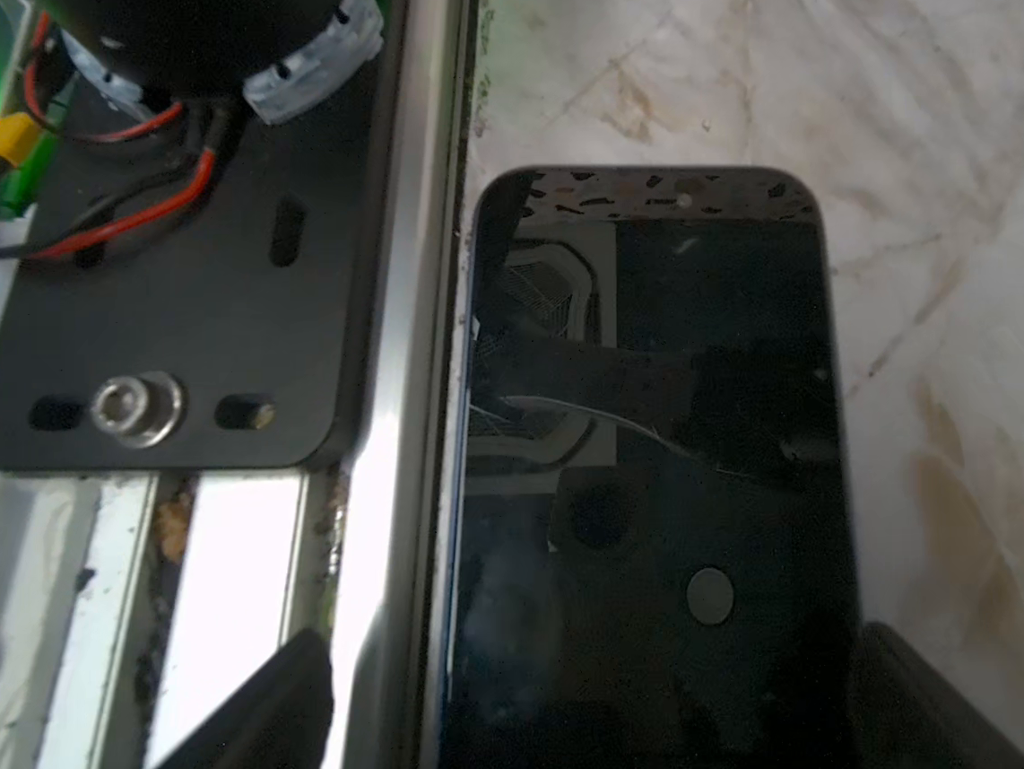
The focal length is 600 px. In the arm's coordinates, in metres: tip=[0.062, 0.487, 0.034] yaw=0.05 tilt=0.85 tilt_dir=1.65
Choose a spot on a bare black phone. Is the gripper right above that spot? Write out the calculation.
Bare black phone: pixel (653, 478)
Going straight down, the gripper lands at: (589, 653)
Error right in the image ≈ 0.011 m
Error up in the image ≈ 0.026 m
Image right, in the arm's axes = (cos(yaw), sin(yaw)) = (cos(0.05), sin(0.05)) = (0.999, 0.050)
Image up, in the arm's axes = (-sin(yaw), cos(yaw)) = (-0.050, 0.999)
Move = error right × image right + error up × image up = 0.011 × (0.999, 0.050) + 0.026 × (-0.050, 0.999) = (0.010, 0.027) m
Target = tip + move = (0.062, 0.487) + (0.010, 0.027) = (0.072, 0.514) m
Distance to move = √(0.010² + 0.027²) = 0.029 m
Lined up (within 0.02 m)? 0.029 ≥ 0.02, so no
